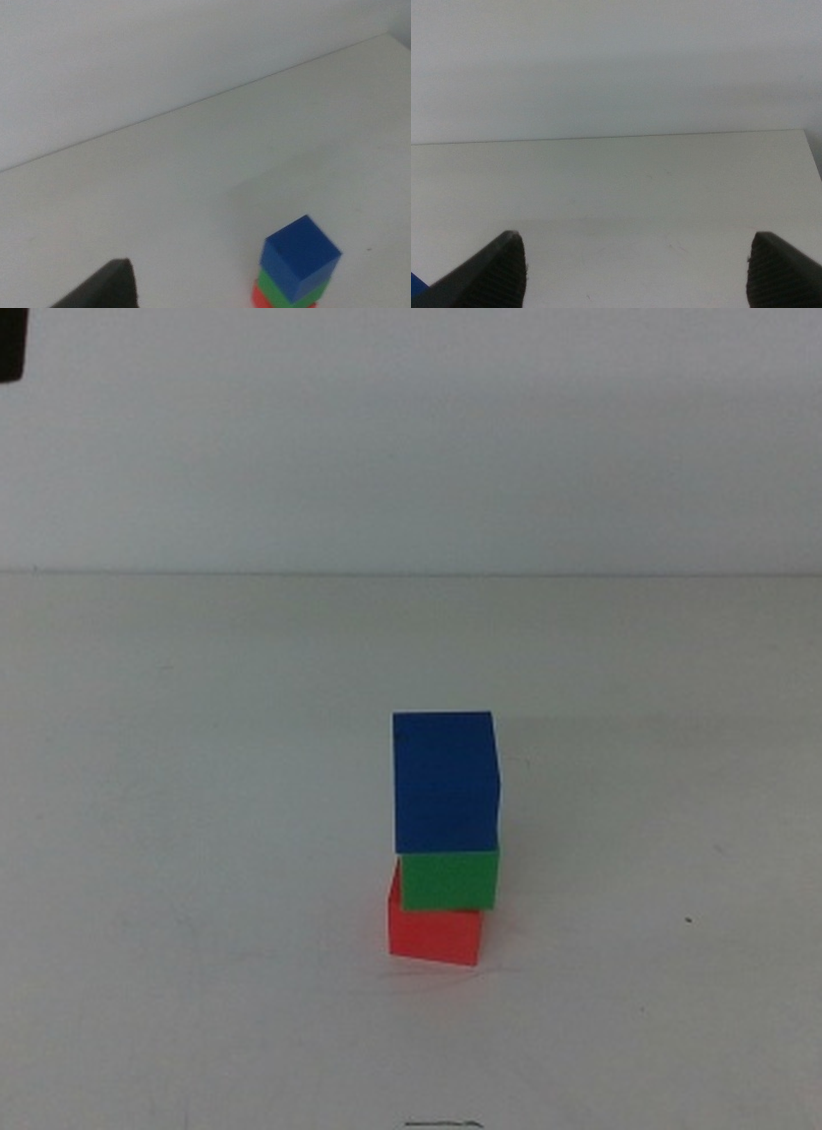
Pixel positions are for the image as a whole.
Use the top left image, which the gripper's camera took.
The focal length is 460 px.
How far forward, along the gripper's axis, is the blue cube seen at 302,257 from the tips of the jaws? 24.3 centimeters
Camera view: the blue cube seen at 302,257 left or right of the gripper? right
